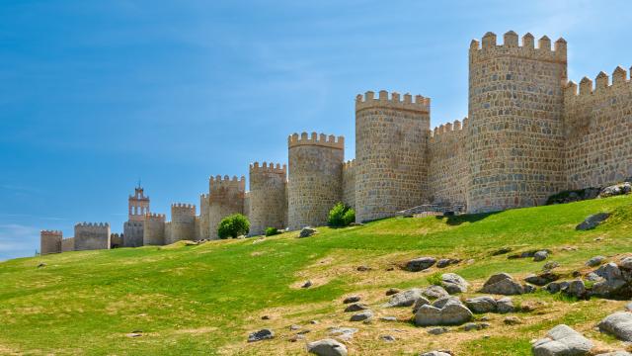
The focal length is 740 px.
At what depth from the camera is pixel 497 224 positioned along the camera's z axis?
96.4 feet

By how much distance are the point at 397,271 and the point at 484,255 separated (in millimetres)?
3100

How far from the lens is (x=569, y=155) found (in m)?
34.8

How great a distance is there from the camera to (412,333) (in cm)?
1628

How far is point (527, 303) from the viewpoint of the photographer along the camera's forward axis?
1692 cm

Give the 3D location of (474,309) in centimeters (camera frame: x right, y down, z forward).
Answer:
(366, 302, 1712)

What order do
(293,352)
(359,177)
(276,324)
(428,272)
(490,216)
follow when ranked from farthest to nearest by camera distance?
1. (359,177)
2. (490,216)
3. (428,272)
4. (276,324)
5. (293,352)

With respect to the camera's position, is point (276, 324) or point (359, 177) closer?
point (276, 324)

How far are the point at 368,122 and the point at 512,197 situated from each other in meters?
14.7

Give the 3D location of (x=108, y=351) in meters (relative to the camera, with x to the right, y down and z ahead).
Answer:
(-5.21, 4.35, 18.58)

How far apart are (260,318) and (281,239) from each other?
1962 centimetres

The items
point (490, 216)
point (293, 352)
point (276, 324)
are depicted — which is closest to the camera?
point (293, 352)

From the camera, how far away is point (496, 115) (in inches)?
1355

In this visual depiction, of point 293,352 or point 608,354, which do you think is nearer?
point 608,354

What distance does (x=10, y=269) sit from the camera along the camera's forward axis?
43.5 meters

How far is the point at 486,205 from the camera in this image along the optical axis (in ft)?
112

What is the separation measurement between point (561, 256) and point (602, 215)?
184 inches

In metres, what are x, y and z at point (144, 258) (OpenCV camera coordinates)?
(-10.04, 4.72, 43.41)

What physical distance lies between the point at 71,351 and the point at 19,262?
113 feet

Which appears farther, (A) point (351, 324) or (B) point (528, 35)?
(B) point (528, 35)

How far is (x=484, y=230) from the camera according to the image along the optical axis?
29078 millimetres

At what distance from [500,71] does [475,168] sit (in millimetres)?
4692

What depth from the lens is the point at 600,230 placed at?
77.9ft
